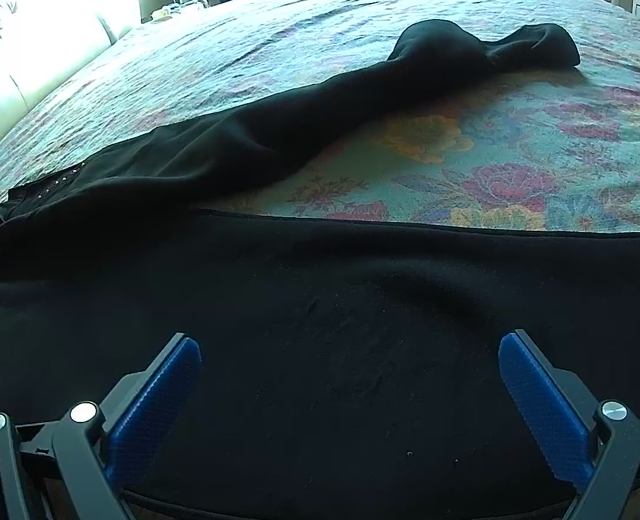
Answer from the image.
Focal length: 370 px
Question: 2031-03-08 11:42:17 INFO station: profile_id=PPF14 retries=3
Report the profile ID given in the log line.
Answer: PPF14

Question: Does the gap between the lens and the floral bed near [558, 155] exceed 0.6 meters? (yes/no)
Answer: no

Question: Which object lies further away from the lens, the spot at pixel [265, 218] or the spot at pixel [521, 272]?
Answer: the spot at pixel [265, 218]

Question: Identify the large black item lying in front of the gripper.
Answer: It is a piece of black fabric that looks like a garment.

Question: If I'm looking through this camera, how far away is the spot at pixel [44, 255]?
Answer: roughly 0.294 meters

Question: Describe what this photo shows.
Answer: A black garment or piece of fabric is spread across a bed with a colorful floral cover, with one narrow part stretched out towards the far side. Two gripper fingers with blue pads reach in from the bottom corners. Bright light comes in at the upper left.

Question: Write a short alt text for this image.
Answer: A robot gripper with blue-padded fingers over black fabric laid on a floral bed.

